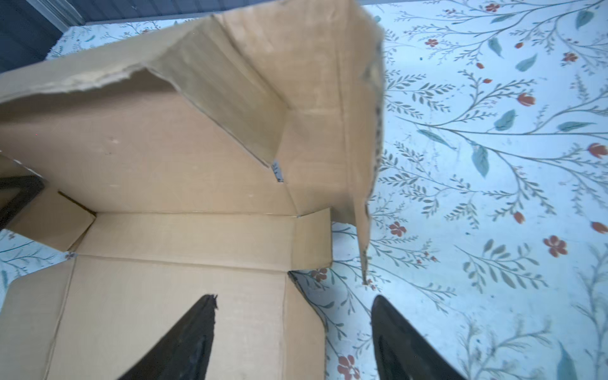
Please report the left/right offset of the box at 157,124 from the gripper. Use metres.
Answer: Roughly 0.083m left.
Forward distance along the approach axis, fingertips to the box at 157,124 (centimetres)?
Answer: It's 7.5cm.
